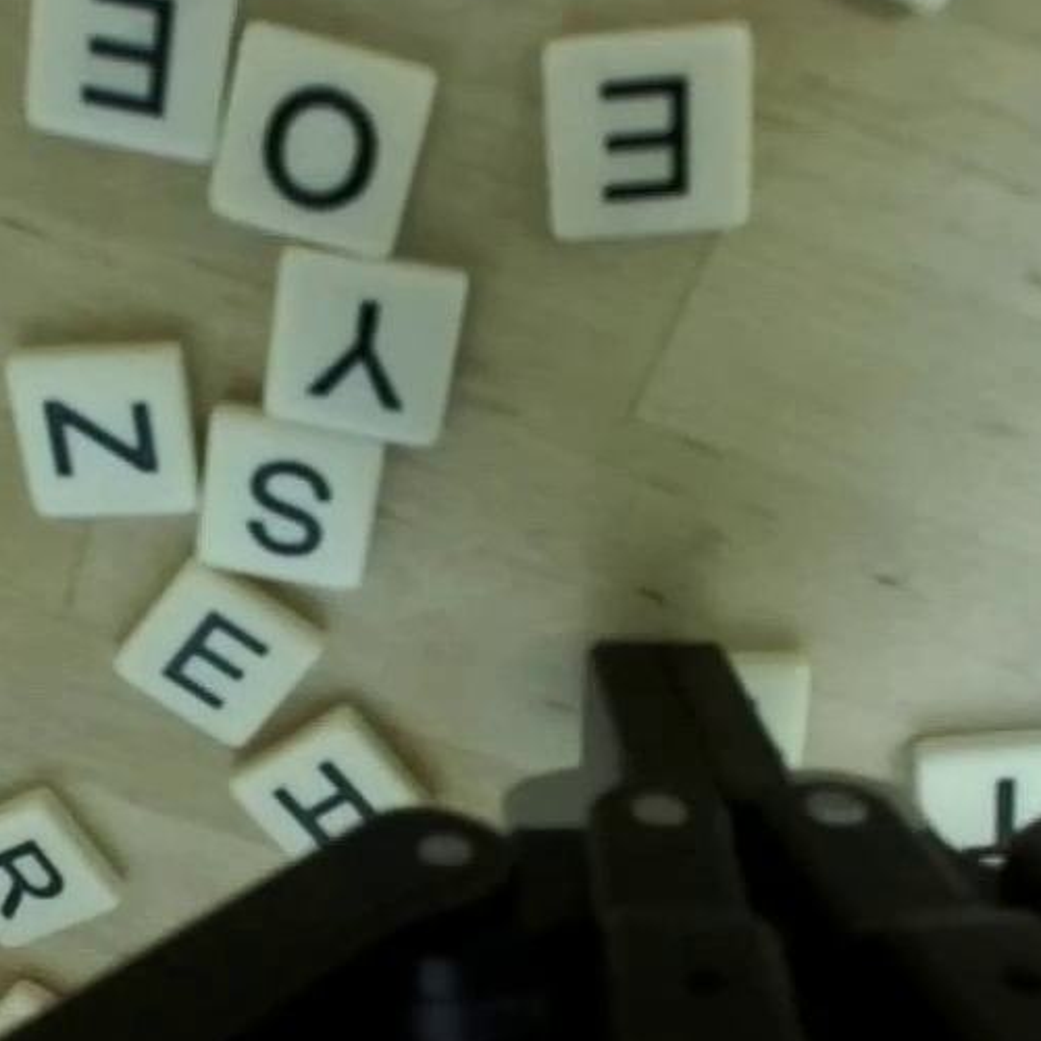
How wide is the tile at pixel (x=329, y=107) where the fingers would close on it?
1.9 centimeters
